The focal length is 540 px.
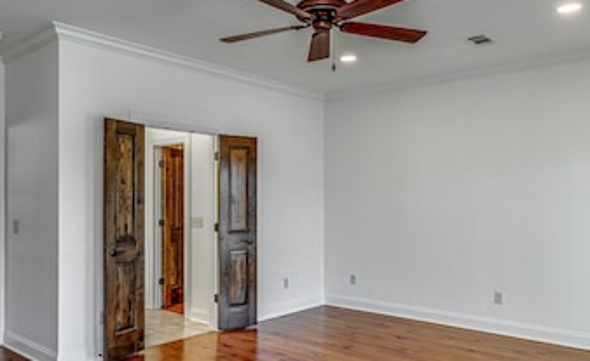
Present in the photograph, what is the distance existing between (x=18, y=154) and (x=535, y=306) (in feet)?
17.2

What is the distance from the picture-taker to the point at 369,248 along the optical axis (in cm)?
673

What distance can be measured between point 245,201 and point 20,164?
7.48ft

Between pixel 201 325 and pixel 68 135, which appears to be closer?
pixel 68 135

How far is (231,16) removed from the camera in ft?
13.9

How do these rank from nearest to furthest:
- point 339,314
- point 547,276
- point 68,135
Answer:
point 68,135, point 547,276, point 339,314

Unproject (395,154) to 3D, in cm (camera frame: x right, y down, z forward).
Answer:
(119, -29, 662)

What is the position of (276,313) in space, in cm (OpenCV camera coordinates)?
(-23, 161, 635)

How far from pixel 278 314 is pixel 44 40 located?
3.86 m

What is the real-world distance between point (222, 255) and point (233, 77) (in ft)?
6.35

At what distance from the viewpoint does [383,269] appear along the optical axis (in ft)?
21.6

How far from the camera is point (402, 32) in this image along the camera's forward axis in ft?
11.6

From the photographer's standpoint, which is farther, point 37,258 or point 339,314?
point 339,314

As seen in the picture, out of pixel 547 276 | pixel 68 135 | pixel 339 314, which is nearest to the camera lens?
pixel 68 135

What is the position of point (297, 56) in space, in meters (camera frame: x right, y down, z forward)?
(0.01, -1.18, 5.34)

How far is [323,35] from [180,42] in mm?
1885

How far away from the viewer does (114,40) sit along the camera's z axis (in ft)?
15.4

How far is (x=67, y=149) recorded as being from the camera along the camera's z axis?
4.37 m

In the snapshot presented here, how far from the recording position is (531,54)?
5.45m

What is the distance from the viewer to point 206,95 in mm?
5649

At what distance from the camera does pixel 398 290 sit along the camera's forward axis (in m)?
6.44

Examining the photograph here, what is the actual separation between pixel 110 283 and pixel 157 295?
2519mm

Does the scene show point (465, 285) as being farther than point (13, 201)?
Yes
